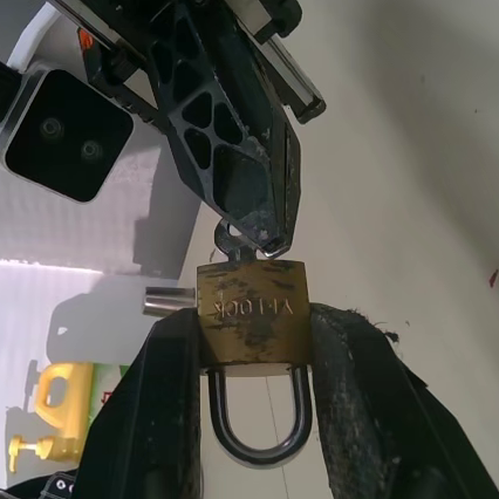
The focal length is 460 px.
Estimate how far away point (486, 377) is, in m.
0.16
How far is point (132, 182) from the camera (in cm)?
70.4
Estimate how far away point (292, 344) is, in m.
0.09
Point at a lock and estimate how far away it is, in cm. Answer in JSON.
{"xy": [252, 300], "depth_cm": 9.5}
